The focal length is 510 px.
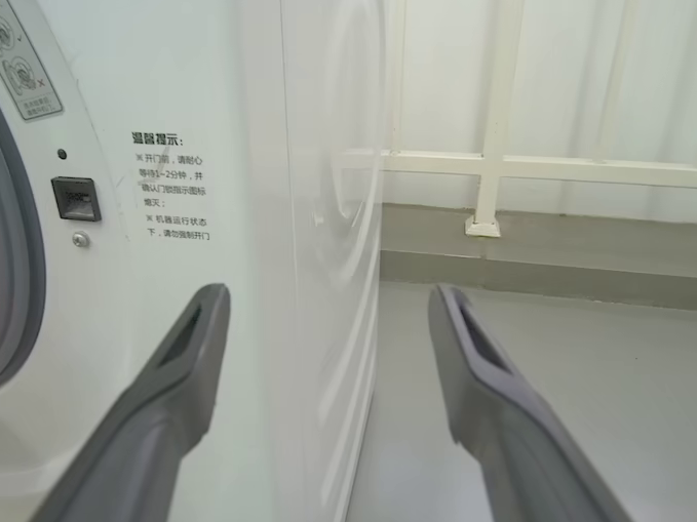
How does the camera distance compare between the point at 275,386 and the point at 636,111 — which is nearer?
the point at 275,386

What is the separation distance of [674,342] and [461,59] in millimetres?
619

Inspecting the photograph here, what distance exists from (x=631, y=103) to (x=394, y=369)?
68.2 cm

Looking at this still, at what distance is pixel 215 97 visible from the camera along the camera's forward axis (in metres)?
0.173

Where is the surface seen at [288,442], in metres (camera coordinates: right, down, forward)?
(-0.034, 0.100, 0.284)

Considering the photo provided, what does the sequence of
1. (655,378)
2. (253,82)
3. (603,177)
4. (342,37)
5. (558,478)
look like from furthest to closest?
(603,177) > (655,378) > (342,37) > (253,82) > (558,478)

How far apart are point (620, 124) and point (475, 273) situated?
400mm

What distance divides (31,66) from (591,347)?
89.7 centimetres

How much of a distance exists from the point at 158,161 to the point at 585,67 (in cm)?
97.0

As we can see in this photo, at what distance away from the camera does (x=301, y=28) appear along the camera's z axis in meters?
0.223

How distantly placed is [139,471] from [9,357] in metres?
0.291

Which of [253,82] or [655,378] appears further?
[655,378]

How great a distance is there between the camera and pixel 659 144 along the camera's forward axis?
991mm

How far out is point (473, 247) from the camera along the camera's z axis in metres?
1.046

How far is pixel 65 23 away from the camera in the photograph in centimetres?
16.9

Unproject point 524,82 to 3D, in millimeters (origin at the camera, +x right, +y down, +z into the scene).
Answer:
(339, -347, 969)

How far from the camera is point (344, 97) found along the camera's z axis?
1.076 ft

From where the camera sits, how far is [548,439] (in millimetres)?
70

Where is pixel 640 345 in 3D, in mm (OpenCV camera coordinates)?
(485, 139, 883)

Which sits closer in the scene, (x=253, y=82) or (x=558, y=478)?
(x=558, y=478)

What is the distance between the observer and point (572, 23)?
906 mm

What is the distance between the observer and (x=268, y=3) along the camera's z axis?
0.181 m

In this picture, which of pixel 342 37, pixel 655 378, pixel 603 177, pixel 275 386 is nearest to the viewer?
pixel 275 386
